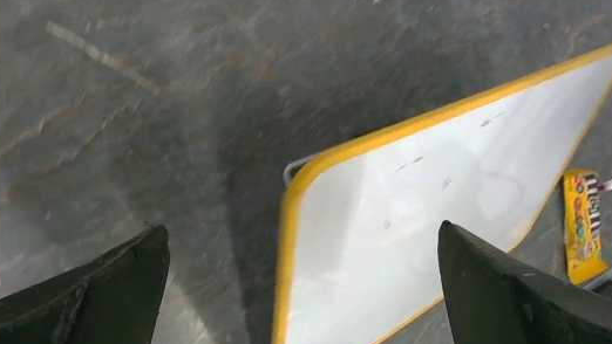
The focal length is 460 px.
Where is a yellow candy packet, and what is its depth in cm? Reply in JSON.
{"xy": [586, 263], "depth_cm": 55.1}
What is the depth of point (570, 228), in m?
0.540
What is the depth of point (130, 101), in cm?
27.9
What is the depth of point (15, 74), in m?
0.247
